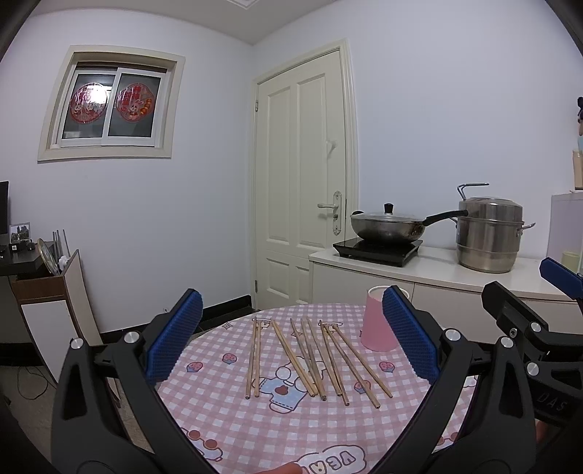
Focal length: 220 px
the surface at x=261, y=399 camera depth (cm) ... 24.6
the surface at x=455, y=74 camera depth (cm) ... 72.2
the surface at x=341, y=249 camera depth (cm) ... 79.3
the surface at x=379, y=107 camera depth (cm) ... 104.4
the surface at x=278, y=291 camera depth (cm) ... 169.7
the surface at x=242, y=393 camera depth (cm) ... 25.4
